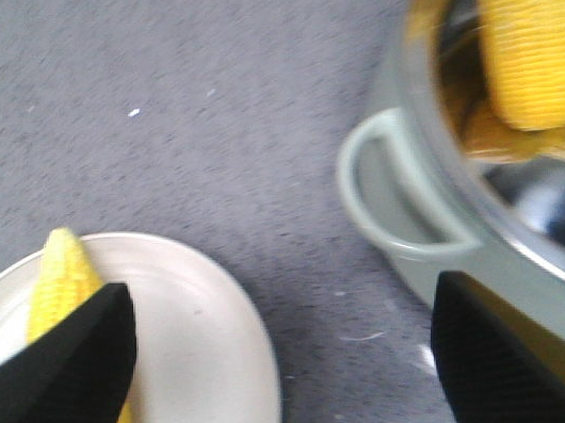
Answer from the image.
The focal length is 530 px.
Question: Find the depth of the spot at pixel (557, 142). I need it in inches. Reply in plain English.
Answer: From the lens, the spot at pixel (557, 142) is about 13.1 in away.

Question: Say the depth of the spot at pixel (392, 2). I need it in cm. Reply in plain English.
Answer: Seen from the camera, the spot at pixel (392, 2) lies at a depth of 42.5 cm.

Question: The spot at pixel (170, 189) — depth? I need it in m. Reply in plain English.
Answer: The spot at pixel (170, 189) is at a depth of 0.364 m.

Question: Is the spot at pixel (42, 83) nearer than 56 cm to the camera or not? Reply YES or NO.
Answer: YES

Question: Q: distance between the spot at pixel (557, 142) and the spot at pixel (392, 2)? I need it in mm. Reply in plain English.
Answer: The estimated distance from the spot at pixel (392, 2) to the spot at pixel (557, 142) is 178 mm.

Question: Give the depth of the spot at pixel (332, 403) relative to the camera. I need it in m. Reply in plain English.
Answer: The camera is separated from the spot at pixel (332, 403) by 0.312 m.

